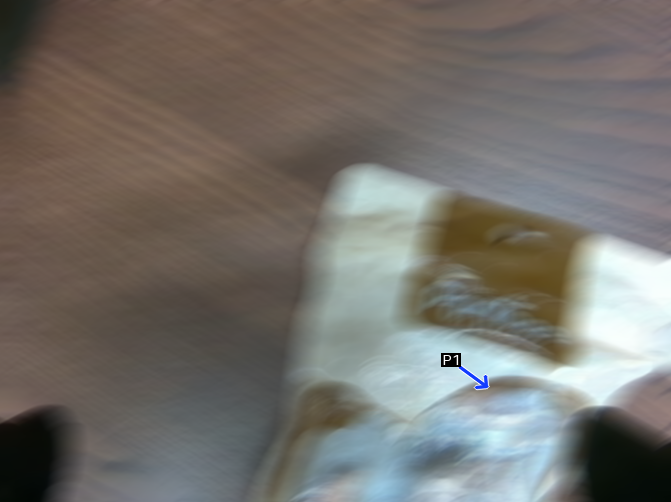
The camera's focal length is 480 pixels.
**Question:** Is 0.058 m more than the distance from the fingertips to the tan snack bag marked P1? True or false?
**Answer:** false

